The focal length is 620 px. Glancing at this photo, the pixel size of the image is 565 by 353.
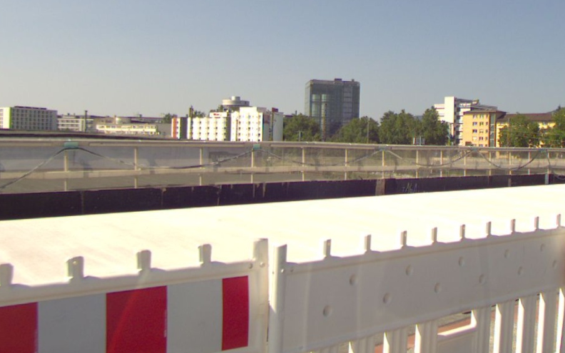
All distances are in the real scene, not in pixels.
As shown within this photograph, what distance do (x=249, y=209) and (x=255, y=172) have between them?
1978 mm

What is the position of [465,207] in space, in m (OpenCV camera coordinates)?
(3.48, 0.57, 11.64)

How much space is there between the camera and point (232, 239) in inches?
309

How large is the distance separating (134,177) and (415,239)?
508 cm

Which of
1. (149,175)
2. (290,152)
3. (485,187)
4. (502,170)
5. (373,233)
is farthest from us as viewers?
(502,170)

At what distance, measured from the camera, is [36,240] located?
7523 millimetres

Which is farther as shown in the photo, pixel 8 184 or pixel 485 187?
pixel 485 187

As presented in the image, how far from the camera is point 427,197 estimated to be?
520 inches

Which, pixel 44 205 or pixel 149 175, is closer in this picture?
pixel 44 205

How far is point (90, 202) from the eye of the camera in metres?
10.4

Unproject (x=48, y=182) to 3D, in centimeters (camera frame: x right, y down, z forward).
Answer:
(-363, 7, 996)

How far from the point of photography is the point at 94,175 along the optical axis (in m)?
10.4

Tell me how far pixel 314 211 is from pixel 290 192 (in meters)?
2.36

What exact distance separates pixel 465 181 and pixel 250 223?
9101 millimetres

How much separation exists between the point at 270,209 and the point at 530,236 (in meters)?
4.23

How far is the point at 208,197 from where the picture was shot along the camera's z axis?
38.4 feet

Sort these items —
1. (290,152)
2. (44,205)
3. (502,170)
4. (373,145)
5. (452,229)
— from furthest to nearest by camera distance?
1. (502,170)
2. (373,145)
3. (290,152)
4. (44,205)
5. (452,229)

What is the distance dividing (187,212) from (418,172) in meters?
7.24

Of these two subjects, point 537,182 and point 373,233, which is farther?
point 537,182

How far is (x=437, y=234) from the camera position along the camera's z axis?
852 cm

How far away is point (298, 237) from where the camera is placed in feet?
26.7

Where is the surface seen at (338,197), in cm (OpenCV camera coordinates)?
(126, 44, 1366)

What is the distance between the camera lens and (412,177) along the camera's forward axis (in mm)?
15180
